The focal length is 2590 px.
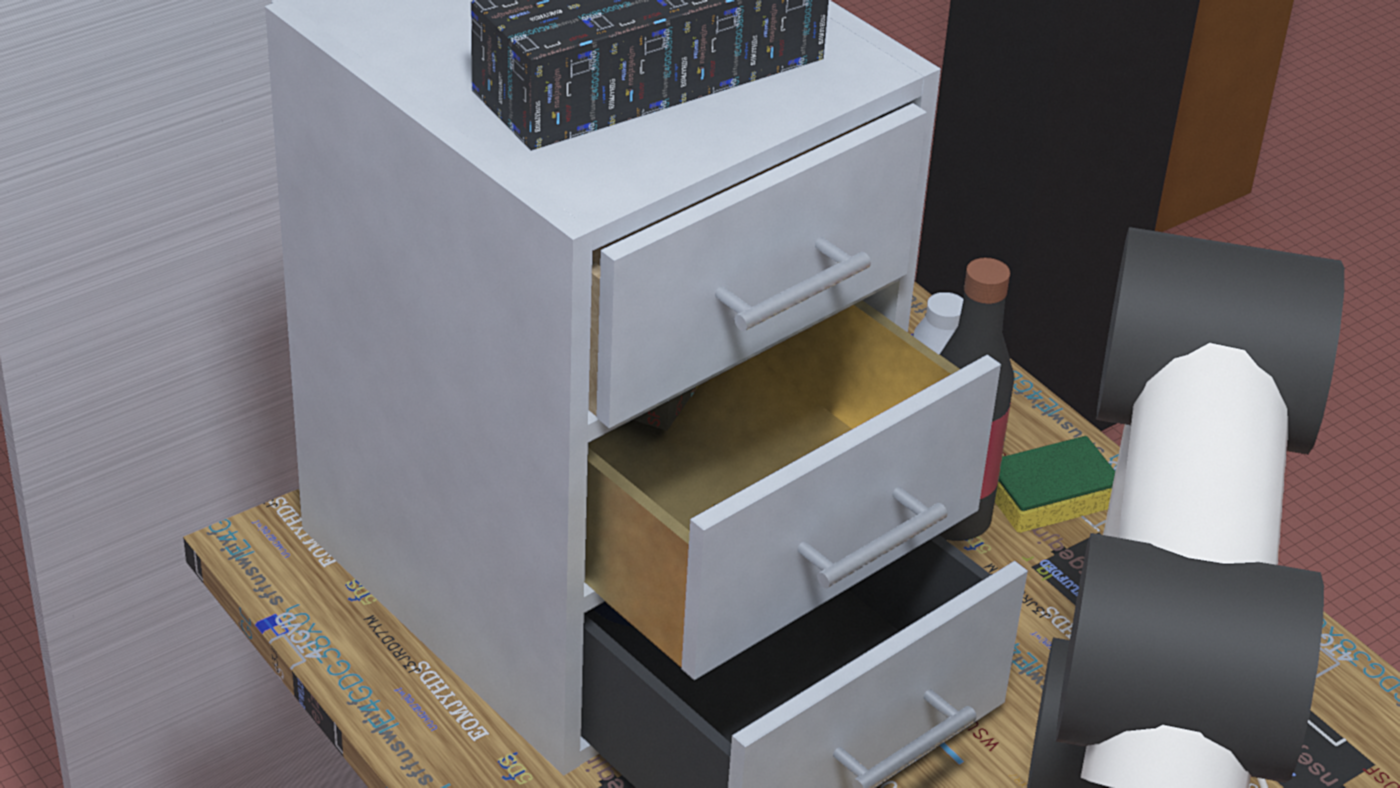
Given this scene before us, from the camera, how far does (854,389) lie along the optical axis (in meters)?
1.76

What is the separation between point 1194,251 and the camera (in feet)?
4.60

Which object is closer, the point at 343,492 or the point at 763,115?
the point at 763,115

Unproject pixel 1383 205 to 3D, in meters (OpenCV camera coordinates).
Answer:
(1.032, -0.285, 3.912)

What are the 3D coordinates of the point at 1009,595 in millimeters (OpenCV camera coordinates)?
(205, 133, 1714)

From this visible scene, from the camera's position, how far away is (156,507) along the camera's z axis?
231.0 centimetres

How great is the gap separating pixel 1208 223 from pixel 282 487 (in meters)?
1.89

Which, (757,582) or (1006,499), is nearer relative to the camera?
(757,582)

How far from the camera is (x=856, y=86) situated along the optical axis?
159.2cm

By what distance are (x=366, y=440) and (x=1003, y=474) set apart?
49.4cm

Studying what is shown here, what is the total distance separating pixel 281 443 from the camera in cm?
236.0

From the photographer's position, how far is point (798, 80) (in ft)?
5.23

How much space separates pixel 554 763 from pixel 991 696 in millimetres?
302

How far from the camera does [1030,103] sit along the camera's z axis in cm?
302.0

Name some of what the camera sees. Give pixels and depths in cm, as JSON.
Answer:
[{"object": "sponge", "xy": [1054, 484], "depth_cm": 195.1}]

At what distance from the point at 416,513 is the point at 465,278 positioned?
0.24 meters

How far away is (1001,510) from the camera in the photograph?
77.36 inches

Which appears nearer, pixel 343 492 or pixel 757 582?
pixel 757 582
